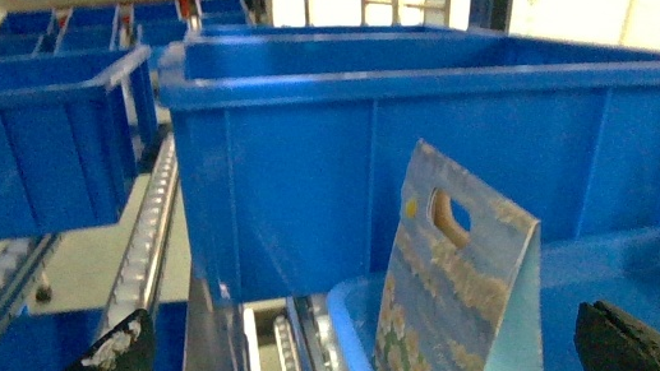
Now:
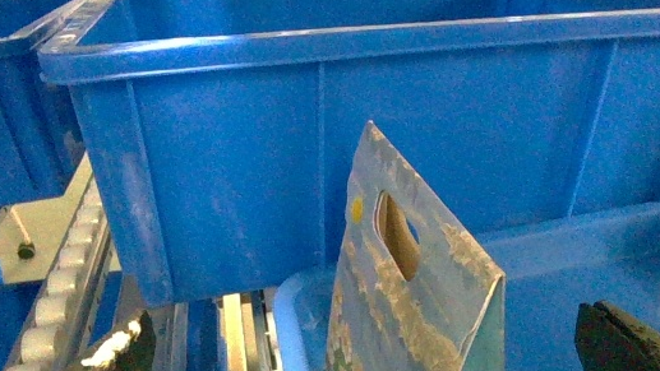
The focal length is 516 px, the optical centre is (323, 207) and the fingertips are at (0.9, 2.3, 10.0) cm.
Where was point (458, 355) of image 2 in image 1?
[506, 286]
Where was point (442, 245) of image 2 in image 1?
[489, 214]
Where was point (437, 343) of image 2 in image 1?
[487, 285]
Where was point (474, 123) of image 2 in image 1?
[497, 152]
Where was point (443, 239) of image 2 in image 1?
[490, 209]
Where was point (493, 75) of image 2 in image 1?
[510, 114]
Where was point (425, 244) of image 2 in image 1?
[475, 217]
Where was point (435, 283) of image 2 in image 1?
[485, 242]
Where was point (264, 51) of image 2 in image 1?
[333, 89]
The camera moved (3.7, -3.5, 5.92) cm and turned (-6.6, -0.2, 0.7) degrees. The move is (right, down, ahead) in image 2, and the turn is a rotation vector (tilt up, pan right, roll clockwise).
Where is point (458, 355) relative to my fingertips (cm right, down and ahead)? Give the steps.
Same point in image 1: (506, 286)
Lens distortion: small
Corrected for the turn = (506, 286) rotated by (6.6, 0.2, -0.7) degrees = (507, 224)
Parallax in y = 224 - 355 = -131 px
Pixels from centre = 224 - 207 = 17 px
Depth = (focal length × move down - pixels from centre × move ahead) / parallax = (516 × (-3.5) - 17 × 5.92) / (-131) = (-1806 - 100.64) / (-131) = -1906.64 / (-131) = 14.6 cm
Right of the camera = (x - centre x) × depth / focal length = (458 - 323) × 14.6 / 516 = 3.8 cm
Down from the camera = (y - centre y) × depth / focal length = (355 - 207) × 14.6 / 516 = 4.2 cm
Offset = (right, down, depth) - fingertips = (3.8, 4.2, 14.6) - (0.9, 2.3, 10.0) = (2.9, 1.9, 4.6) cm
Is that point where the fingertips would close? no
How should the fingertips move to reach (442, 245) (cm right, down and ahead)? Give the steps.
Same point in image 1: (489, 214)
Lens distortion: small
Corrected for the turn = (489, 214) rotated by (6.6, 0.2, -0.7) degrees = (492, 152)
Parallax in y = 152 - 245 = -93 px
Pixels from centre = 152 - 207 = -55 px
Depth = (focal length × move down - pixels from centre × move ahead) / parallax = (516 × (-3.5) - (-55) × 5.92) / (-93) = (-1806 - (-325.6)) / (-93) = -1480.4 / (-93) = 15.9 cm
Right of the camera = (x - centre x) × depth / focal length = (442 - 323) × 15.9 / 516 = 3.7 cm
Down from the camera = (y - centre y) × depth / focal length = (245 - 207) × 15.9 / 516 = 1.2 cm
Offset = (right, down, depth) - fingertips = (3.7, 1.2, 15.9) - (0.9, 2.3, 10.0) = (2.8, -1.1, 5.9) cm
Is that point where the fingertips would close? no
